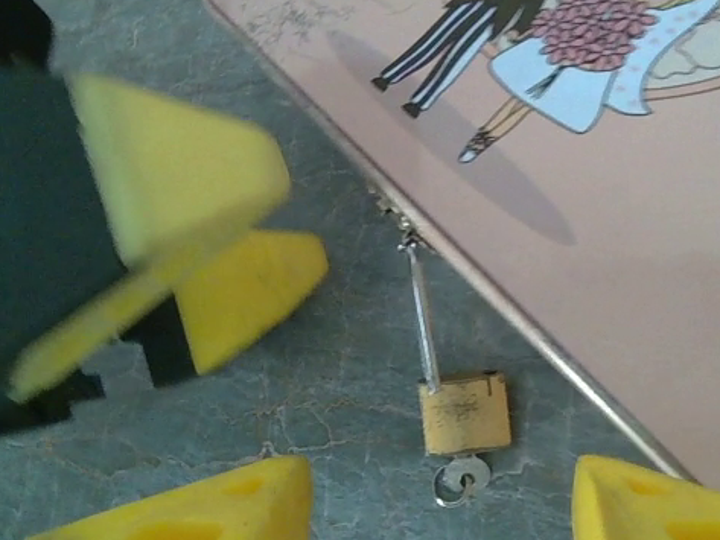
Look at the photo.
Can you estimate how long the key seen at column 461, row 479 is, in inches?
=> Roughly 0.9 in.
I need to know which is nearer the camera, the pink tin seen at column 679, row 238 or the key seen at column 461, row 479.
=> The pink tin is closest.
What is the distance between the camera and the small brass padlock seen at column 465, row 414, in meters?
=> Looks like 0.203 m.
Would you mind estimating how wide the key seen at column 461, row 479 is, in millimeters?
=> I'd estimate 14 mm.
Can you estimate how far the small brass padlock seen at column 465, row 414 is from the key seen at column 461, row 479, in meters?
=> Around 0.027 m.
